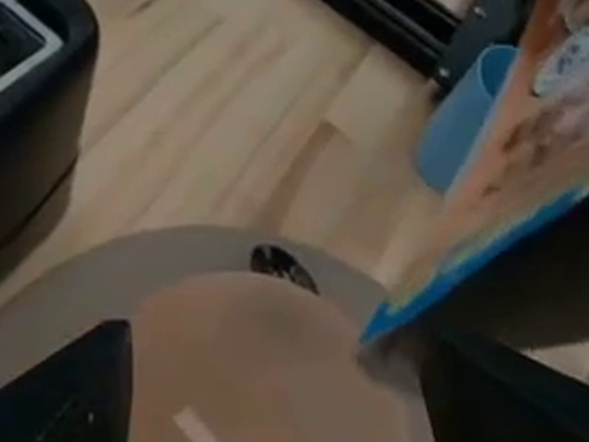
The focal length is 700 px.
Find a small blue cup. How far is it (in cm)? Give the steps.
Location: (462, 118)
Edge pixels: (427, 182), (502, 46)
Apparent size = √((502 - 427)² + (182 - 46)²) = 155 px
Real size ≈ 11.5 cm
Depth = focal length × real size / apparent size = 700 × 11.5 / 155 = 51.9 cm
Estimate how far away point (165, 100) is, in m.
0.512
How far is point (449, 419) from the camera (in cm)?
9.5
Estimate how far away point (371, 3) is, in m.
0.617
